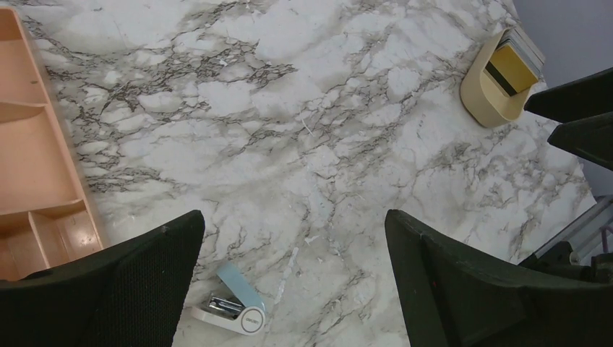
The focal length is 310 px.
How far off is the tan-gold credit cards from whoever took this picture? (in m) A rough figure will do. Tell me briefly.

Looks like 0.52 metres.

How long does the tan-gold credit cards measure from end to end? (in m) A rough figure will do. Tell me briefly.

0.09 metres end to end.

